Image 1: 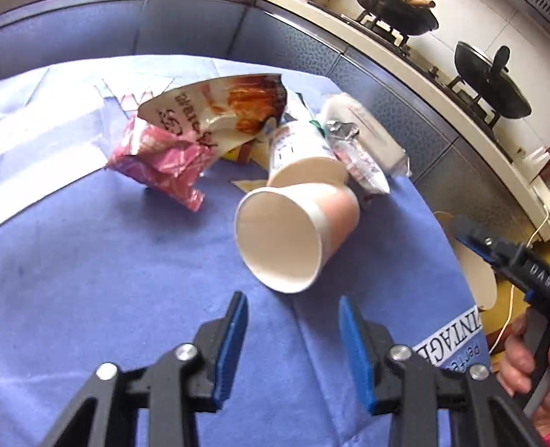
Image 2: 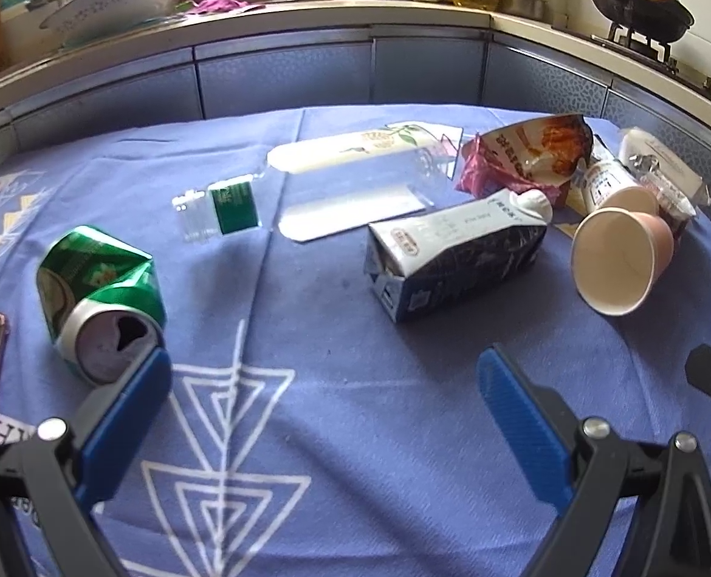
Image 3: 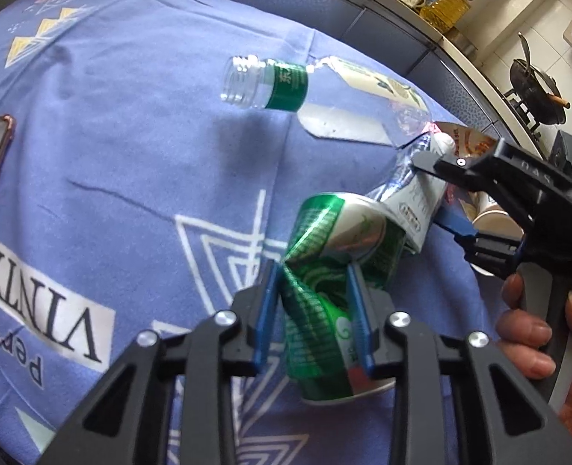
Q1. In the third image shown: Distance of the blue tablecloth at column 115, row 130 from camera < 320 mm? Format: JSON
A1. {"estimate": true}

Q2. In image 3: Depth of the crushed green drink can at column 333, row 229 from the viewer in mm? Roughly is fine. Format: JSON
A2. {"estimate_mm": 117}

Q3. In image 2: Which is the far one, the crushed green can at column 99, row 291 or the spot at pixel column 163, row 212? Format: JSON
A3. {"estimate": "spot at pixel column 163, row 212"}

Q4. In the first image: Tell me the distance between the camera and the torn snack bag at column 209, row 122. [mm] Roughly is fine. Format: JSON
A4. {"estimate_mm": 208}

